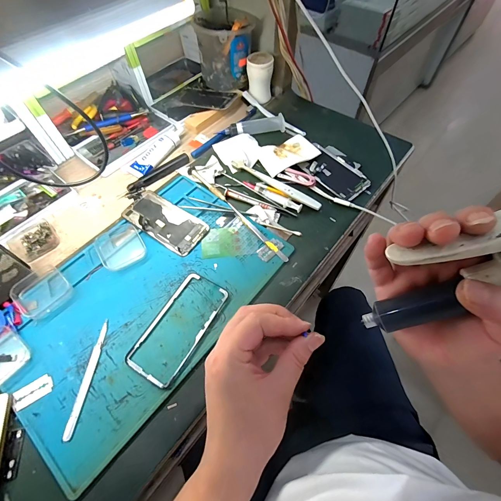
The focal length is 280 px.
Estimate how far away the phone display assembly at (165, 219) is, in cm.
44.2
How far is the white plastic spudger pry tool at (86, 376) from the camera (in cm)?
33.3
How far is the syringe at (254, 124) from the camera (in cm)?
55.2
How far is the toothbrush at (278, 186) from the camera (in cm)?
47.9
